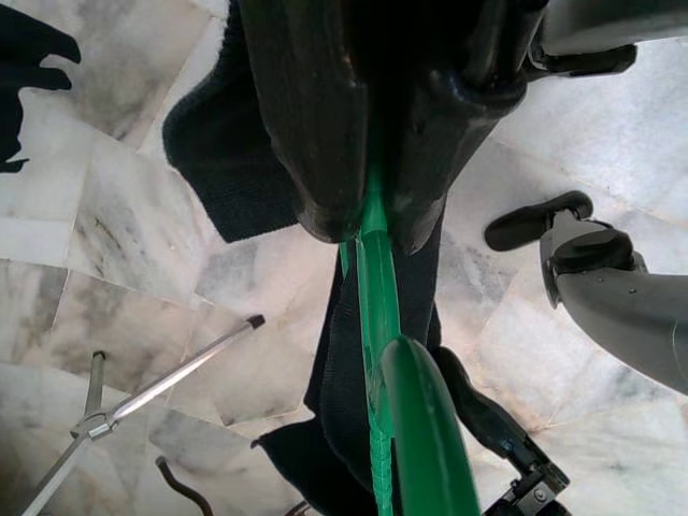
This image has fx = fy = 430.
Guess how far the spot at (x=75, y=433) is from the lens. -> 78.2 centimeters
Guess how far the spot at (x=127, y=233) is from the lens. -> 96.3 centimeters
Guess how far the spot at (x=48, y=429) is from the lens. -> 120.1 centimeters
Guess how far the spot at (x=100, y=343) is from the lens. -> 107.5 centimeters
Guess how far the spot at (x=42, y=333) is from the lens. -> 109.4 centimeters
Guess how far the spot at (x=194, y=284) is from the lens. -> 97.6 centimeters
